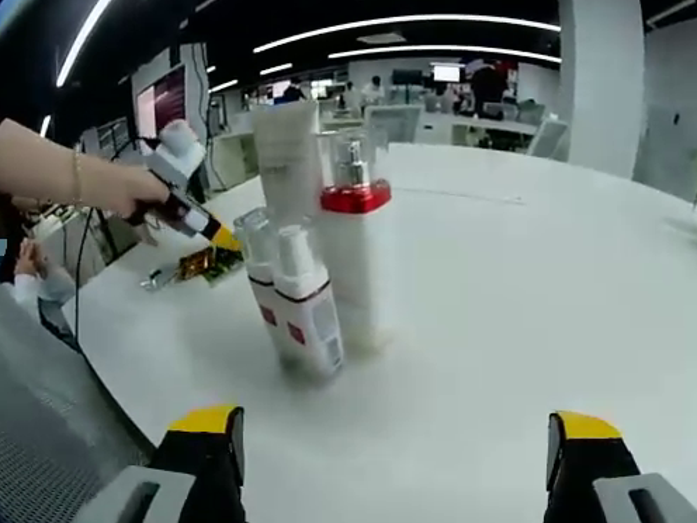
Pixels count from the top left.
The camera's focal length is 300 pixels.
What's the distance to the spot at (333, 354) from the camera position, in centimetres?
20.1 cm
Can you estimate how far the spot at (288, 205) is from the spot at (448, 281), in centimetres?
19.0 cm
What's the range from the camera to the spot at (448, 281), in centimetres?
30.2 cm
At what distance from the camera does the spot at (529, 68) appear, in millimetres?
3772 mm
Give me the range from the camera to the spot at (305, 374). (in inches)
8.7 in
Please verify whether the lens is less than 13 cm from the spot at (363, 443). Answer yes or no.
No
